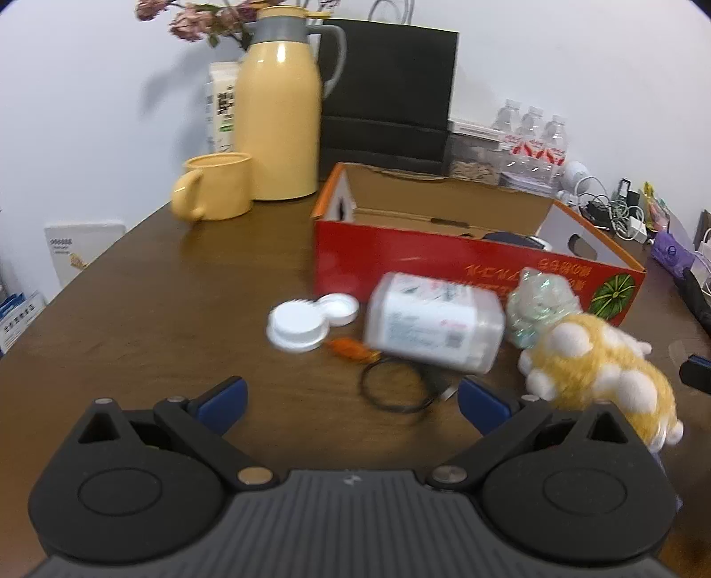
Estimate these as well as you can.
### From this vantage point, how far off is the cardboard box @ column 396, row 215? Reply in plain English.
Looks like 453 mm.

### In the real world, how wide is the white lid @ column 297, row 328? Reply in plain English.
Looks like 43 mm.

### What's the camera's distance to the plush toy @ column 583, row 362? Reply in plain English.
The camera is 135 mm from the plush toy @ column 583, row 362.

